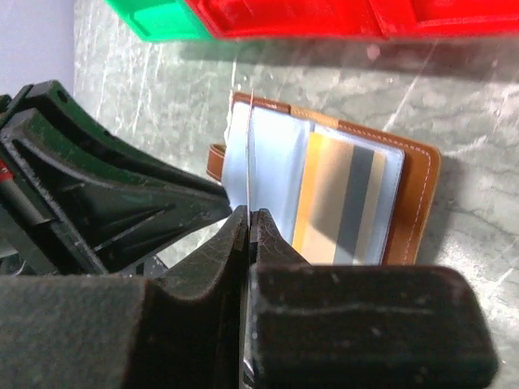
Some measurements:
- hand lateral shift for the tan credit card at pixel (341, 180): Right 4.0 centimeters.
- the brown card holder at pixel (420, 172) lateral displacement from the jaws: Right 6.7 centimeters.
- remaining TCP advance to the brown card holder at pixel (420, 172): 1.4 centimeters.
